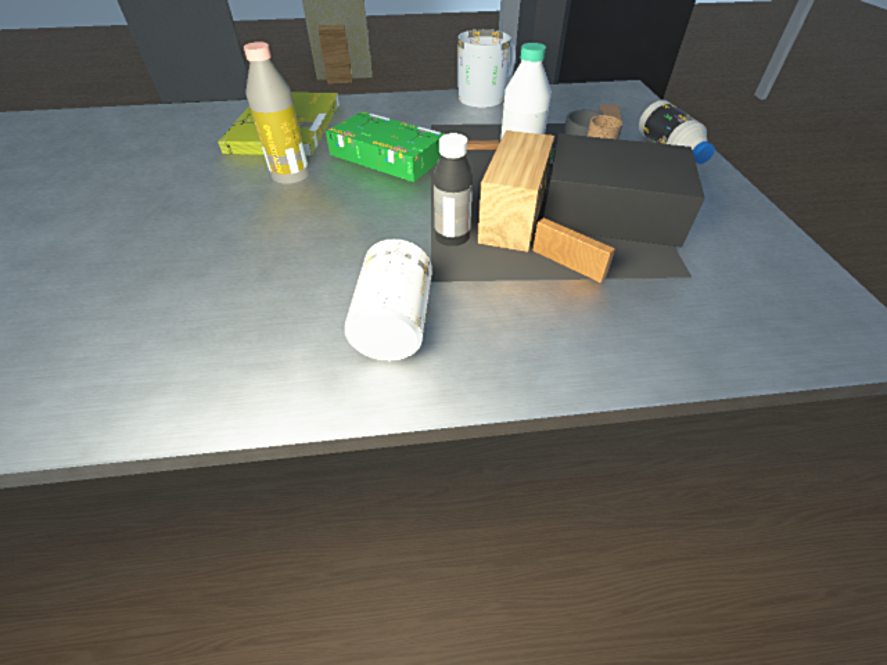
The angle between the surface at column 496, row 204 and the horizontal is 90 degrees.
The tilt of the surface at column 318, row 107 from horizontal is 0 degrees.
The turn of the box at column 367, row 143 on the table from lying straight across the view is 32 degrees.
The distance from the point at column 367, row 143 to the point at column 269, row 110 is 14 cm.
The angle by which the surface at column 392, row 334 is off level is 90 degrees.
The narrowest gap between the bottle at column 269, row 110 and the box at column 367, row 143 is 5 cm.
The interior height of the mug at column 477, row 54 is 10 cm.
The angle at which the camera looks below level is 48 degrees.
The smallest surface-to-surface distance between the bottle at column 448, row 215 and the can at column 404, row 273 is 8 cm.
